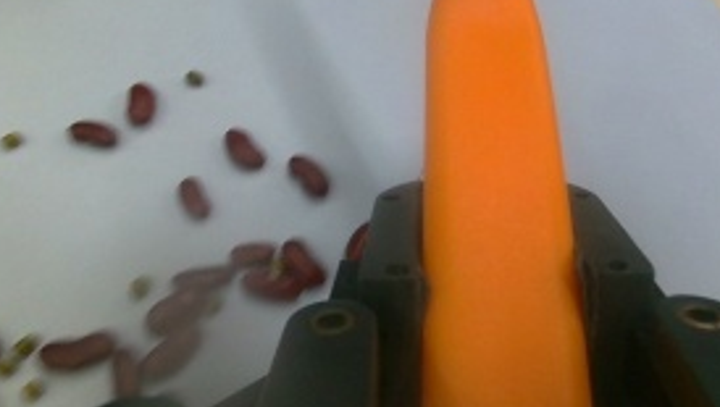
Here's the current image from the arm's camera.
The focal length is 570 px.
The photo places the orange brush near [492, 277] at a depth of 8 centimetres.
From the viewpoint of this photo, the surface at [405, 80] is 21 centimetres away.
The camera is separated from the surface at [681, 392] by 6 centimetres.
Depth comparison of the surface at [626, 256] and the surface at [85, 17]: the farther is the surface at [85, 17].
From the viewpoint of this photo, the surface at [663, 192] is 19 centimetres away.
